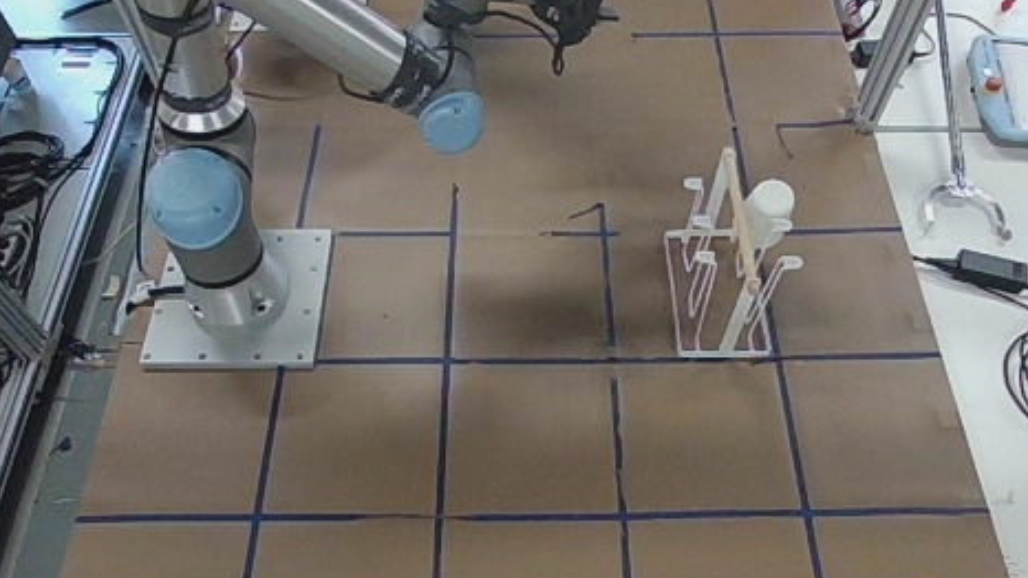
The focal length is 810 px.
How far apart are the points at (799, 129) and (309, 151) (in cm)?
84.1
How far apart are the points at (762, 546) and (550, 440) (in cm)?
30.8
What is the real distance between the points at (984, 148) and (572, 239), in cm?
81.0
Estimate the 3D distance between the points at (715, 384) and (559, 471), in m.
0.261
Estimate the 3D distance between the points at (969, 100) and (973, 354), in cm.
57.5
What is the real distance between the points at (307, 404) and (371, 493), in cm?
16.9
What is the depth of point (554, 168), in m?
1.362
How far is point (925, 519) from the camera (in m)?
1.052
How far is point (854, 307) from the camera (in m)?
1.220
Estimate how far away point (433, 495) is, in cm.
107.9
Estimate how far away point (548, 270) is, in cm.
126.1
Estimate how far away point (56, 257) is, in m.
2.123
